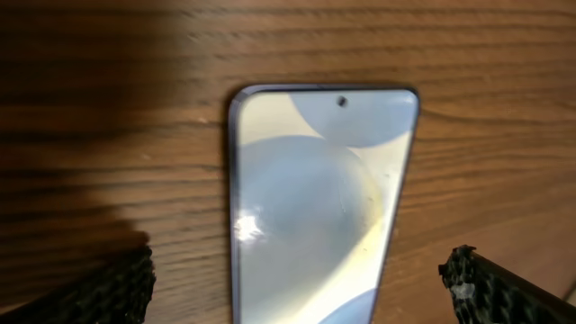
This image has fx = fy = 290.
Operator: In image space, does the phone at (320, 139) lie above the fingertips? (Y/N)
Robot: Y.
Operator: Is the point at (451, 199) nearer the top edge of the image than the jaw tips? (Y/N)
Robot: Y.
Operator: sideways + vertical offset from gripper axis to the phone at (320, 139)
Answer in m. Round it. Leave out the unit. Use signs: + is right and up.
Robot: (0.01, 0.04)
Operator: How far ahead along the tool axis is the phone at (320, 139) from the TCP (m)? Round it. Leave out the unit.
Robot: 0.02
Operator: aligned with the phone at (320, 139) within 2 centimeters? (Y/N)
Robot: N.
